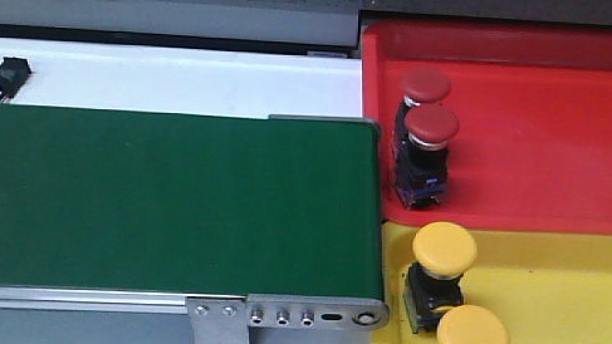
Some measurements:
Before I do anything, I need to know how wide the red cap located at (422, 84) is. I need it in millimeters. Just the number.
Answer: 35
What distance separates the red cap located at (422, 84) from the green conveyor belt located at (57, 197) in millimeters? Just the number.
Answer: 257
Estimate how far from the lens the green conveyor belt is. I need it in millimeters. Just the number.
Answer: 378
